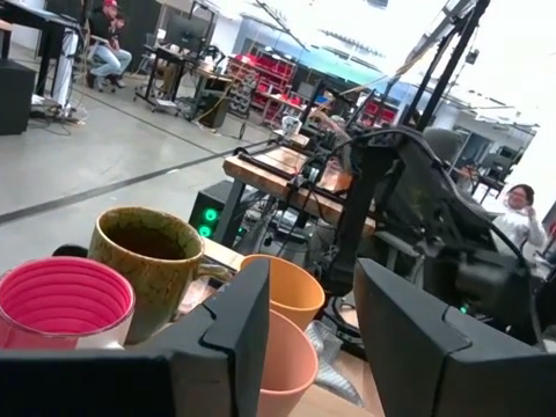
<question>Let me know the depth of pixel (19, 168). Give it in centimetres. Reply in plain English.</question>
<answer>From the lens, pixel (19, 168) is about 273.3 centimeters away.</answer>
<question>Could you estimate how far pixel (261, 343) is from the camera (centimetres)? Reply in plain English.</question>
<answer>Along the camera's viewing axis, pixel (261, 343) is 8.6 centimeters out.</answer>
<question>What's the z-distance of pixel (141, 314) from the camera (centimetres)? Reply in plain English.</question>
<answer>Measured from the camera, pixel (141, 314) is 33.7 centimeters away.</answer>
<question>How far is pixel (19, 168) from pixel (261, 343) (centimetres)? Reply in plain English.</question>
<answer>The actual distance between pixel (19, 168) and pixel (261, 343) is close to 326.1 centimeters.</answer>
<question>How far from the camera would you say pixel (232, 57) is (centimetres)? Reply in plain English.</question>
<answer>Along the camera's viewing axis, pixel (232, 57) is 550.6 centimeters out.</answer>
